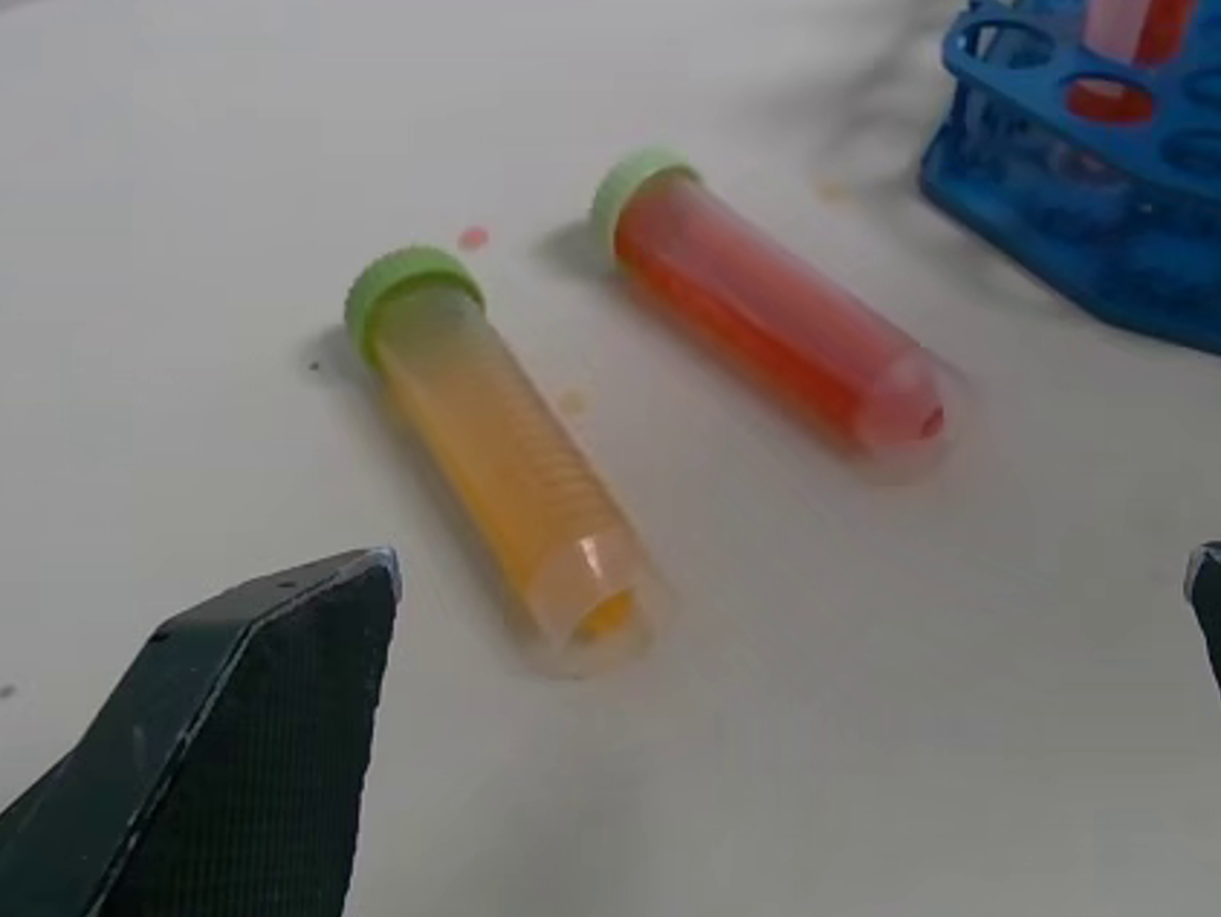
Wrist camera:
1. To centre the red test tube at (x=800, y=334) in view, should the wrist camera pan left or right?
Right
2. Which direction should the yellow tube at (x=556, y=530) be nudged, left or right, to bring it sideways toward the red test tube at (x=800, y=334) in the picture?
Right
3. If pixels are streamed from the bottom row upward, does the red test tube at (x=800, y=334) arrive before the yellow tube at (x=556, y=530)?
No
